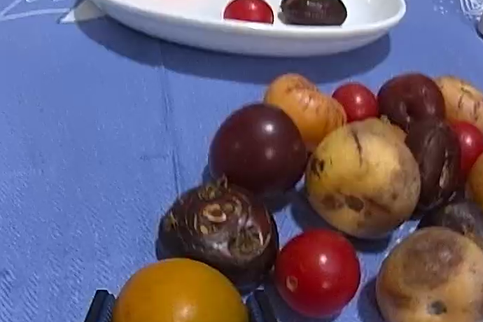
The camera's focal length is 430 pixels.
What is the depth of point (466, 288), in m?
0.11
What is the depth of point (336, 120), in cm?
18.2
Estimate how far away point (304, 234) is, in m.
0.14
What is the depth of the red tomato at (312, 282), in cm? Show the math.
Actual size ≈ 2.9 cm
Edge pixels: (301, 315), (332, 232)
Size in the image = sqrt((332 - 301)^2 + (315 - 232)^2) = 89 px
Depth = focal length * actual size / size in the image = 430 * 2.9 / 89 = 14.0 cm
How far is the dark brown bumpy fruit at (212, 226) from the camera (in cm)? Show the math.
Actual size ≈ 4.0 cm
Edge pixels: (169, 209), (275, 252)
Size in the image = sqrt((275 - 169)^2 + (252 - 209)^2) = 114 px
Depth = focal length * actual size / size in the image = 430 * 4.0 / 114 = 15.1 cm
